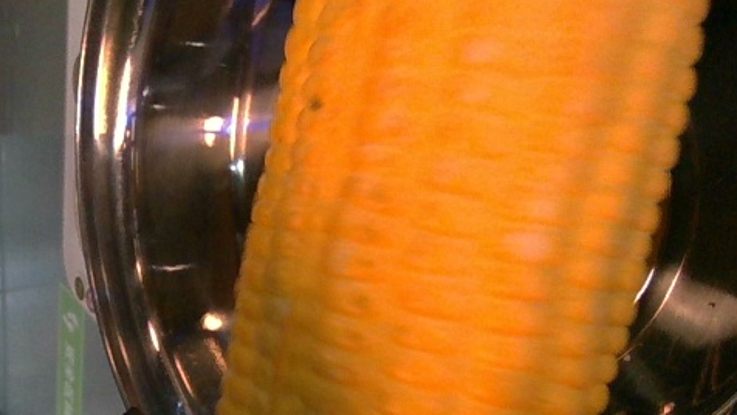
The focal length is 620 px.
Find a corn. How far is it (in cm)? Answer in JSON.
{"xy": [451, 288], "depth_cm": 6.7}
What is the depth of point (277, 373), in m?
0.078
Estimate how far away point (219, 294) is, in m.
0.249
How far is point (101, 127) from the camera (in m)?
0.226
